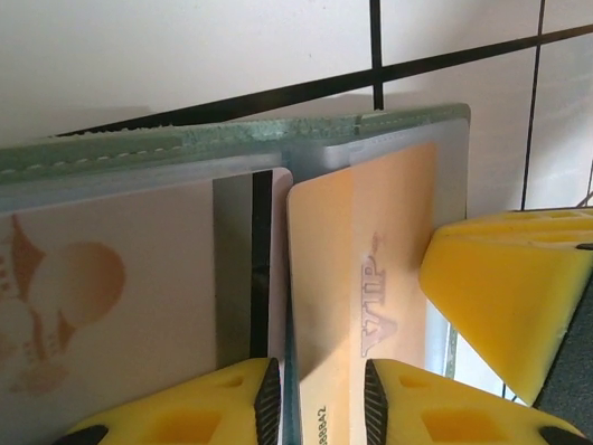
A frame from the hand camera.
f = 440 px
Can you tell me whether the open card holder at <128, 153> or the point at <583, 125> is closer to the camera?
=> the open card holder at <128, 153>
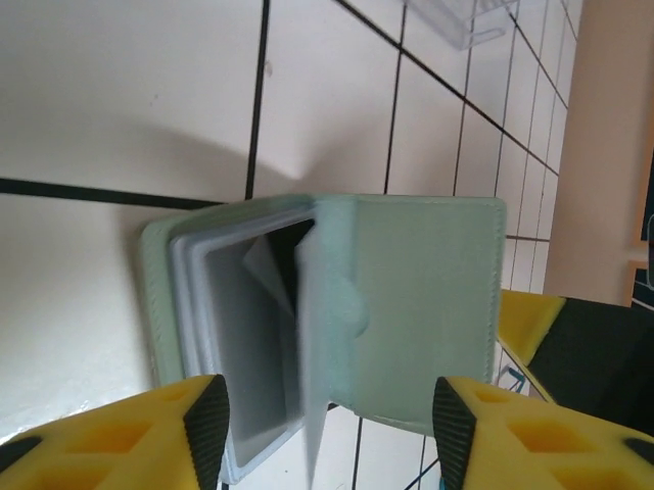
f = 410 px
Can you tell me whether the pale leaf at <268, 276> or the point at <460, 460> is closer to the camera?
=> the point at <460, 460>
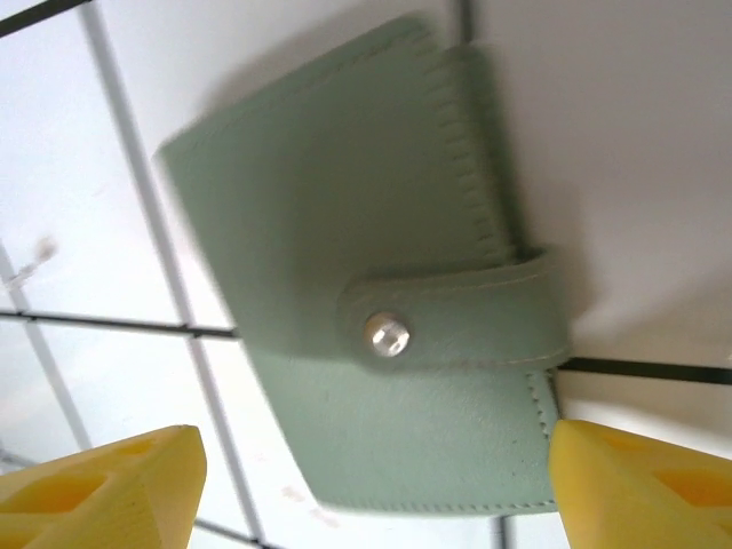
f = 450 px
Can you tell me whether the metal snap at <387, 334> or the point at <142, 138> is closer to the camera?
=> the metal snap at <387, 334>
